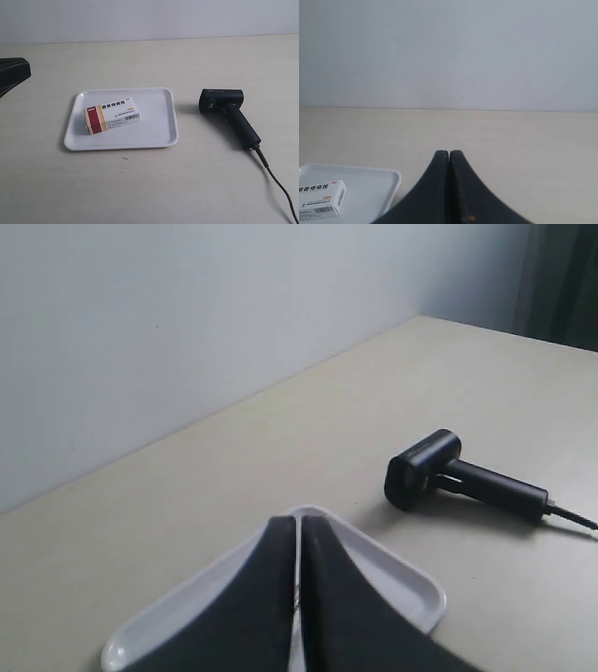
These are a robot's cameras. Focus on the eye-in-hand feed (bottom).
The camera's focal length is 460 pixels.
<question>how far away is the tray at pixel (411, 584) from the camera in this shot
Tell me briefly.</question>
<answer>Approximately 431 millimeters.</answer>
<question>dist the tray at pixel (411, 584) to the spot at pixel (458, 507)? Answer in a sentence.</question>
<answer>It comes to 125 millimeters.</answer>
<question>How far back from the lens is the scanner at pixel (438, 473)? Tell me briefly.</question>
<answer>Around 519 millimeters.</answer>
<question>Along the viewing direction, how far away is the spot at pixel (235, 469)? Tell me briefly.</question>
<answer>Roughly 614 millimeters.</answer>
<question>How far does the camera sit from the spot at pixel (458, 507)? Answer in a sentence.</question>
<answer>I'd say 514 millimeters.</answer>
